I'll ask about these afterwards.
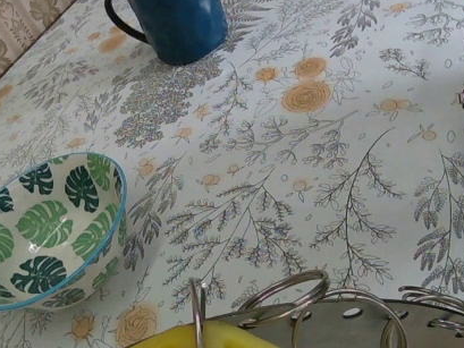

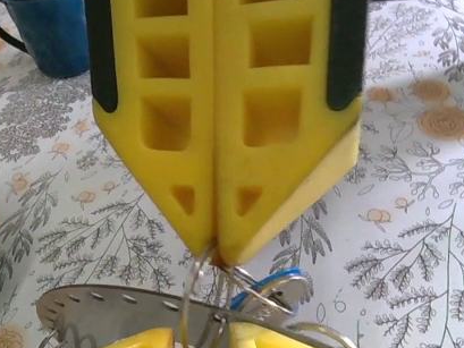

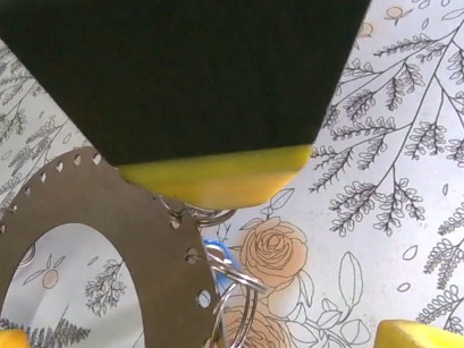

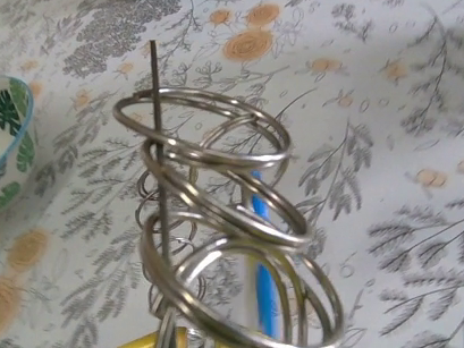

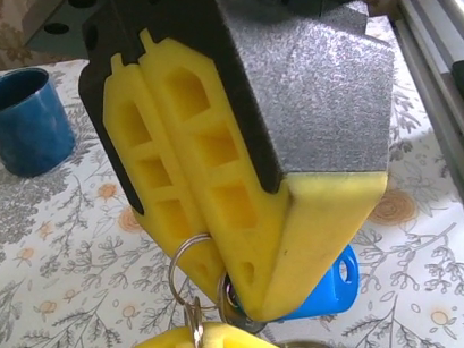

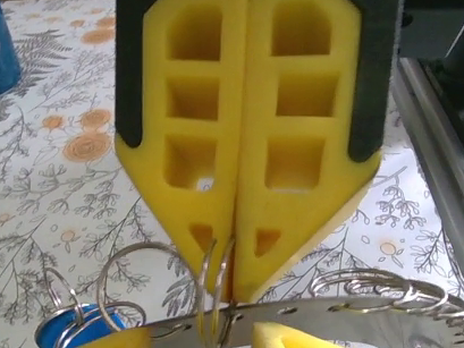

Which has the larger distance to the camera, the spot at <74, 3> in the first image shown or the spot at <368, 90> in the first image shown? The spot at <74, 3> in the first image shown
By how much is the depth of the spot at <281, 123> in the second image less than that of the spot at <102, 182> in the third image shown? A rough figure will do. 6cm
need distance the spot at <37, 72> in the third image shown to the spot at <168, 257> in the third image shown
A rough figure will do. 7cm
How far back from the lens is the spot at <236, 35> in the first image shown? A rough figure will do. 47cm
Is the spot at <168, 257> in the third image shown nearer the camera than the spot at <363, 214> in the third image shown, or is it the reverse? The spot at <168, 257> in the third image shown
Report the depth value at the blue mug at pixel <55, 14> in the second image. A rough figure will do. 39cm
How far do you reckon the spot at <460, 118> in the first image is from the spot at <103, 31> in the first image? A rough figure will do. 47cm
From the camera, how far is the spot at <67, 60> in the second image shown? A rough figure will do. 43cm
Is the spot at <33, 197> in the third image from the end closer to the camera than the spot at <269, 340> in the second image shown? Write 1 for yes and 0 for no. 0
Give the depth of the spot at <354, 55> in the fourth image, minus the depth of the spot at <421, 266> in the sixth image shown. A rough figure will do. 5cm
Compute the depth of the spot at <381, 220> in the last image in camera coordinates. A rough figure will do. 29cm
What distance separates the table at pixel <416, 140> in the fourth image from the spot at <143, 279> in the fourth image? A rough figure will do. 17cm
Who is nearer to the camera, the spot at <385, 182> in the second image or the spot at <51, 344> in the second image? The spot at <51, 344> in the second image
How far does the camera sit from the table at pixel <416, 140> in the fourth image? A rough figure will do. 26cm
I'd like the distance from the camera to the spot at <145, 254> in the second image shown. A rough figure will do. 28cm
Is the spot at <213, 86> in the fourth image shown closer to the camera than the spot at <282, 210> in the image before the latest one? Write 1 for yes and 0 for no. 0
